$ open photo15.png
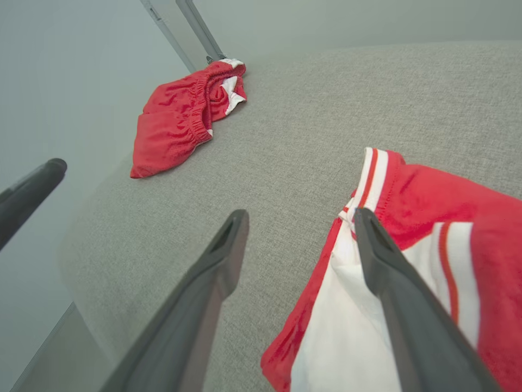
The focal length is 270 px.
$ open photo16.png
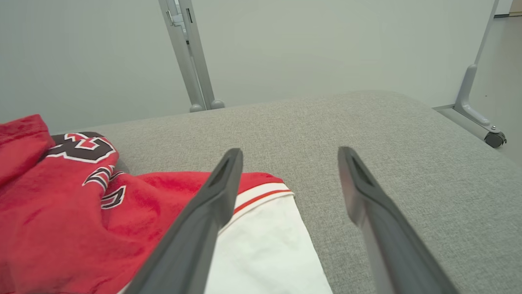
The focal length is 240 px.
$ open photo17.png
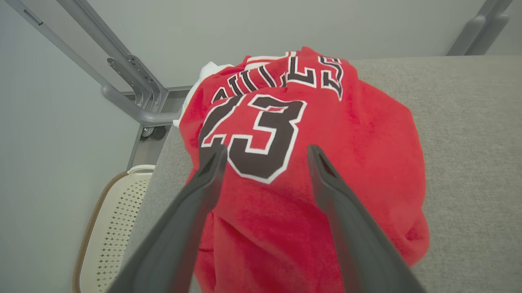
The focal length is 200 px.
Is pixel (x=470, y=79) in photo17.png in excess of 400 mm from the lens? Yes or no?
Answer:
no
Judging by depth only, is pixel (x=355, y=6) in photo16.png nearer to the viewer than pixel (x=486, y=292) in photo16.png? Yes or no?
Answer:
no
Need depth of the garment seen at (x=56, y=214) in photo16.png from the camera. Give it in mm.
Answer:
197
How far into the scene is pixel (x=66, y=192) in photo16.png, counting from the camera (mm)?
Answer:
221
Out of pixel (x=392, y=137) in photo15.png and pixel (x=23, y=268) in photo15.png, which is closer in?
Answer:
pixel (x=392, y=137) in photo15.png
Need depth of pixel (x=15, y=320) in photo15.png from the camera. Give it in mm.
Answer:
653
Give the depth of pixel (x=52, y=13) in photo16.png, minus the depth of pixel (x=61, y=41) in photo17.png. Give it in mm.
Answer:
135
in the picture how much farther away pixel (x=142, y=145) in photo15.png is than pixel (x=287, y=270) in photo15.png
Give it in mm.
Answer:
167
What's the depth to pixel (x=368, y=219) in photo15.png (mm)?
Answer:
96
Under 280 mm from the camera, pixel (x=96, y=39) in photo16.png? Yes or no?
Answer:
no
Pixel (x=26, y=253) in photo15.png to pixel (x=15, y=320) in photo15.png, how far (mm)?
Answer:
162
